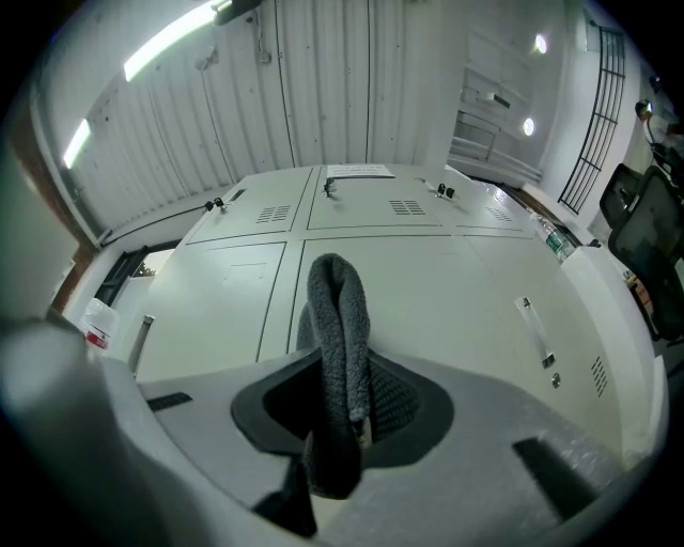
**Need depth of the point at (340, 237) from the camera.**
About 265 millimeters from the camera.

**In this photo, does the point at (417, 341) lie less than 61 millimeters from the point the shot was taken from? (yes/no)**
no

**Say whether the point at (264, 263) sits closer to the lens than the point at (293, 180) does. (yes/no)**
yes

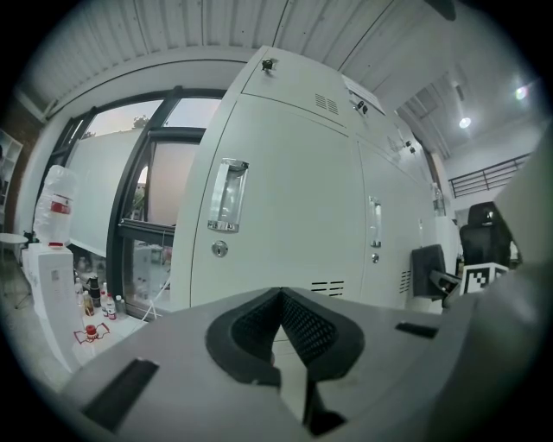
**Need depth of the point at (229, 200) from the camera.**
About 174 millimeters from the camera.

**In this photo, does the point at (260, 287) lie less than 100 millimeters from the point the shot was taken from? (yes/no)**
no

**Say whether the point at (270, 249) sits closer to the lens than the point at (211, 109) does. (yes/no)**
yes

